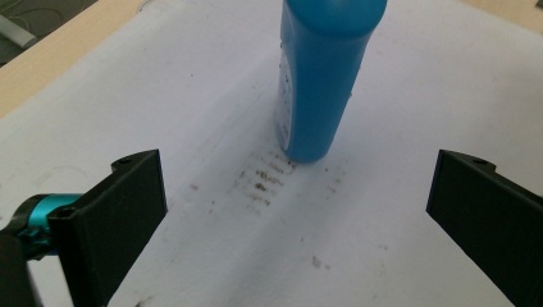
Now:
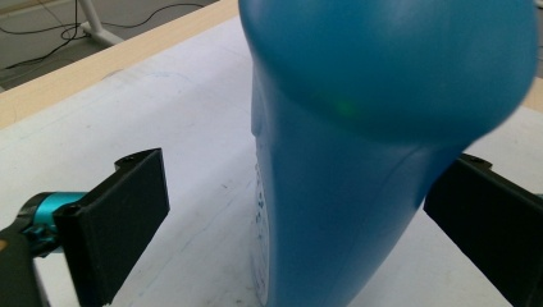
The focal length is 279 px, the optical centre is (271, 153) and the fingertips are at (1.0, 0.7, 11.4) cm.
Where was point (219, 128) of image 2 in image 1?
[244, 44]
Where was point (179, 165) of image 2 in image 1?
[219, 74]
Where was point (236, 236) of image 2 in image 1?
[264, 117]
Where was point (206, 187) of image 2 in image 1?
[241, 87]
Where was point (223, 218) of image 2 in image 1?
[255, 106]
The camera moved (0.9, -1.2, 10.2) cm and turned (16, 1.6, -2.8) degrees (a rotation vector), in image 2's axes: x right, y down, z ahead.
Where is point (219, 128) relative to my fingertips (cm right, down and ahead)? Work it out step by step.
Same point in image 1: (244, 44)
Lens distortion: small
Corrected for the turn = (244, 44) rotated by (-16, -1.6, 2.8) degrees = (241, 125)
Disparity in x = 241 - 219 = 22 px
Pixels from centre = 241 - 271 = -30 px
Depth = (focal length * move right - pixels from centre * move ahead) / disparity = (279 * 0.9 - (-30) * 10.2) / 22 = (251.1 - (-306)) / 22 = 557.1 / 22 = 25.3 cm
Right of the camera = (x - centre x) * depth / focal length = (219 - 271) * 25.3 / 279 = -4.7 cm
Down from the camera = (y - centre y) * depth / focal length = (128 - 153) * 25.3 / 279 = -2.3 cm
Offset = (right, down, depth) - fingertips = (-4.7, -2.3, 25.3) - (1.0, 0.7, 11.4) = (-5.7, -3.0, 13.9) cm
Between the fingers? no
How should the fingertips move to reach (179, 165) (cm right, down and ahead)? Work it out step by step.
Same point in image 1: (219, 74)
Lens distortion: small
Corrected for the turn = (219, 74) rotated by (-16, -1.6, 2.8) degrees = (215, 151)
Disparity in x = 215 - 179 = 36 px
Pixels from centre = 215 - 271 = -56 px
Depth = (focal length * move right - pixels from centre * move ahead) / disparity = (279 * 0.9 - (-56) * 10.2) / 36 = (251.1 - (-571.2)) / 36 = 822.3 / 36 = 22.8 cm
Right of the camera = (x - centre x) * depth / focal length = (179 - 271) * 22.8 / 279 = -7.5 cm
Down from the camera = (y - centre y) * depth / focal length = (165 - 153) * 22.8 / 279 = 1.0 cm
Offset = (right, down, depth) - fingertips = (-7.5, 1.0, 22.8) - (1.0, 0.7, 11.4) = (-8.5, 0.3, 11.4) cm
Between the fingers? no
